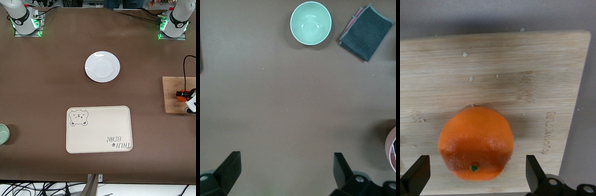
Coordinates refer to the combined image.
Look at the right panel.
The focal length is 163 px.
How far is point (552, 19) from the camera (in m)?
0.149
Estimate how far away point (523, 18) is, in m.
0.148
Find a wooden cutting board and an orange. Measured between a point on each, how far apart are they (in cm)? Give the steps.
Wooden cutting board: at (521, 70), depth ≈ 15.9 cm
Orange: at (475, 141), depth ≈ 13.9 cm
Offset in the image plane ≈ 7.7 cm
Depth offset = 15.9 − 13.9 = 2.0 cm
Distance = √(offset in the image plane² + depth offset²) = √(7.7² + 2.0²) = 8.0 cm
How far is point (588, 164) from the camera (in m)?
0.245
